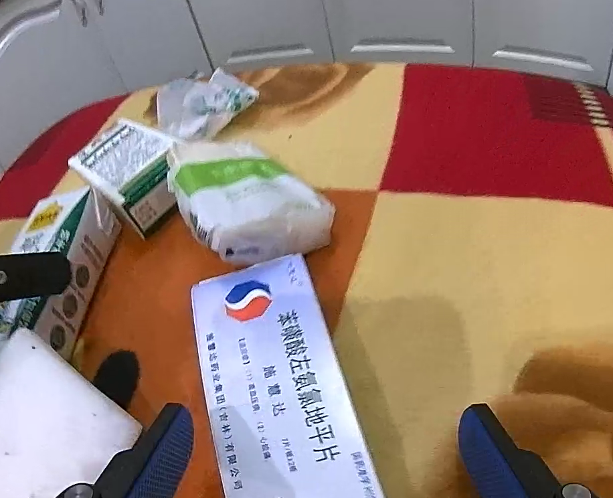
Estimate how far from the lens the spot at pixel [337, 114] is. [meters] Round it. It's about 0.25 m away.
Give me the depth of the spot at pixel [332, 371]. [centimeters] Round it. It's roughly 12 cm from the lens.
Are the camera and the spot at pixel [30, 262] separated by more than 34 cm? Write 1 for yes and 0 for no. 0
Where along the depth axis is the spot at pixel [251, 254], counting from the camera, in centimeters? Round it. I'd estimate 16 cm.
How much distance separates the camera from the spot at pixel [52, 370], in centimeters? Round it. It's 11 cm away.
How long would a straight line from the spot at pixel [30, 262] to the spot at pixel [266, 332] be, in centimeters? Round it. Somewhere around 10 cm.
